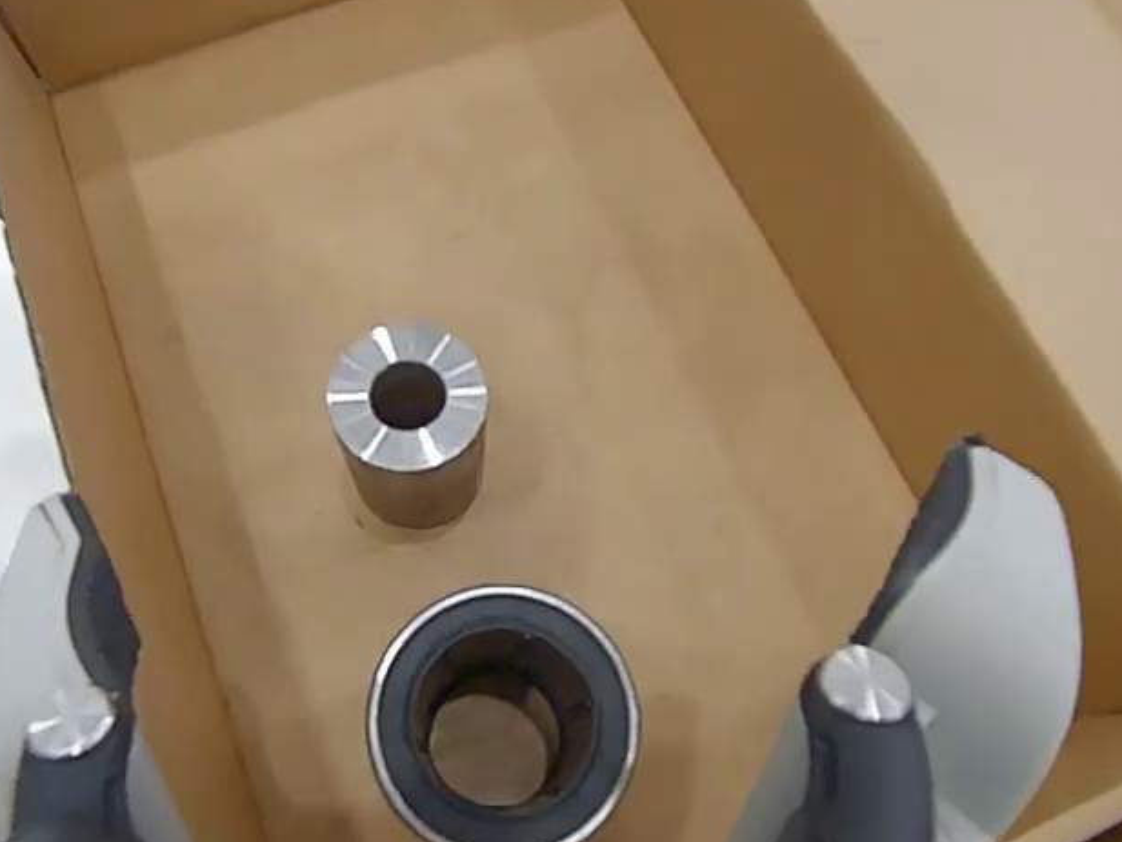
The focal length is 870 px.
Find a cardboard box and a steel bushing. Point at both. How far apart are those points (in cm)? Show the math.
Cardboard box: pixel (811, 90), depth ≈ 23.1 cm
Steel bushing: pixel (408, 397), depth ≈ 21.2 cm
Offset across the image ≈ 13.6 cm
Depth offset = 23.1 - 21.2 = 1.9 cm
Straight-line distance = √(offset across the image² + depth offset²) = √(13.6² + 1.9²) = 13.7 cm
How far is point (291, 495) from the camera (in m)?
0.24
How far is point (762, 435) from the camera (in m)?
0.25
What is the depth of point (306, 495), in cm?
24.4
